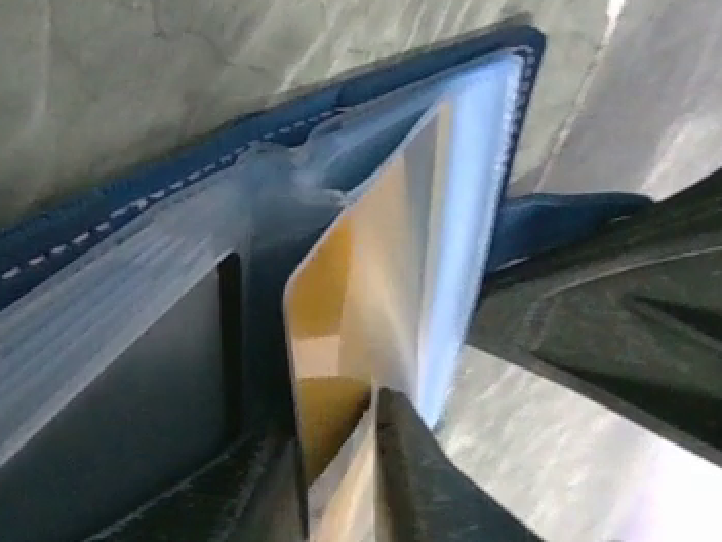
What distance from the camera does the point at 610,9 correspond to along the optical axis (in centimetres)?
19.5

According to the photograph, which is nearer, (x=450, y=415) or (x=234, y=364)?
(x=234, y=364)

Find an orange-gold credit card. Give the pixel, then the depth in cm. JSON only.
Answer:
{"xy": [380, 274], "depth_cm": 14.7}

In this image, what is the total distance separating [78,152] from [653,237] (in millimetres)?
135

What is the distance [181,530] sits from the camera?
8.5 cm

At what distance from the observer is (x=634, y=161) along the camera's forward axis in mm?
266

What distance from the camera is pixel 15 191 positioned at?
0.090m

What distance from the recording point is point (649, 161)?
28.0 cm

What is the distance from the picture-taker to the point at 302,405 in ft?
0.432

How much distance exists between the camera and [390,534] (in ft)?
0.284

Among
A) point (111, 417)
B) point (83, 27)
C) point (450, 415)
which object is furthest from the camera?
point (450, 415)

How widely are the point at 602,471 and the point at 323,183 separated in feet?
1.451

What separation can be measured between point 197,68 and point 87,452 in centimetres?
4.7

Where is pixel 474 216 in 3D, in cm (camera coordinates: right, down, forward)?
(2.2, -1.1, 17.4)

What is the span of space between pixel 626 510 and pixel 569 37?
66.6 cm

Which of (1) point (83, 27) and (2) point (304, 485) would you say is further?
(2) point (304, 485)

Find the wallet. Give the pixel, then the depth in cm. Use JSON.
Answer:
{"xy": [23, 317], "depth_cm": 9.3}

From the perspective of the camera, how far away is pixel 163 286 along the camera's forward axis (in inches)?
4.25

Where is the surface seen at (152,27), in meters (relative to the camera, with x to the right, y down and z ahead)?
(-0.022, -0.026, 0.095)
